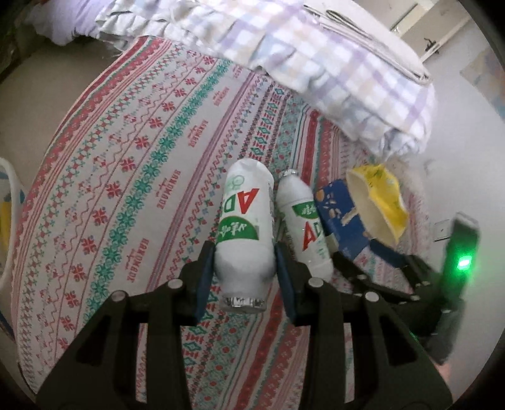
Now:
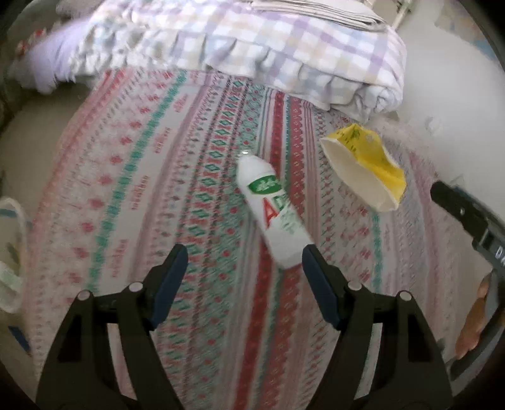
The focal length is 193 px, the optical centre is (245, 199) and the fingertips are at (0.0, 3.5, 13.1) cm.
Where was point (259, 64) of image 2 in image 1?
[311, 82]
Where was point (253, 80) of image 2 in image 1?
[298, 94]
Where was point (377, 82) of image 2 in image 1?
[409, 132]
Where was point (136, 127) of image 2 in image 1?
[169, 110]
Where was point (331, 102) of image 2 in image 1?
[361, 135]
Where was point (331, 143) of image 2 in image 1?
[356, 178]
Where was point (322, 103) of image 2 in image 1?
[351, 134]
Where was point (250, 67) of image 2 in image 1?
[303, 82]
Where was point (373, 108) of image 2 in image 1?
[395, 152]
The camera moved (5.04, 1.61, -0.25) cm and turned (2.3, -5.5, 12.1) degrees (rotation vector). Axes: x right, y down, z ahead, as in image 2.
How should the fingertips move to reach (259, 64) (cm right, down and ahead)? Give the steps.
Same point in image 1: (311, 82)
Lens distortion: too large to triangulate
Estimated depth ~ 20.2 cm
Right of the camera ~ 1.8 cm
Down from the camera ~ -17.3 cm
From the fingertips = (right, down, depth) - fingertips = (1.8, -17.3, 20.2) - (0.0, 3.5, 13.1) = (1.8, -20.8, 7.1) cm
Would closing now pinch that exact spot? no
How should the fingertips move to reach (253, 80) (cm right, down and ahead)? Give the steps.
Same point in image 1: (298, 94)
Lens distortion: significant, but it mostly cancels in the depth
Corrected for the turn = (298, 94) rotated by (-2.3, 5.5, -12.1) degrees = (294, 91)
Shift in x = 294 - 253 = 41 px
Pixels from centre = 294 - 245 = 49 px
Depth = (focal length * move right - pixels from centre * move ahead) / shift = (193 * 5.04 - 49 * (-0.25)) / 41 = (972.72 - (-12.25)) / 41 = 984.97 / 41 = 24.0 cm
Right of the camera ~ 1.2 cm
Down from the camera ~ -17.2 cm
From the fingertips = (right, down, depth) - fingertips = (1.2, -17.2, 24.0) - (0.0, 3.5, 13.1) = (1.2, -20.7, 10.9) cm
Would closing now pinch that exact spot? no
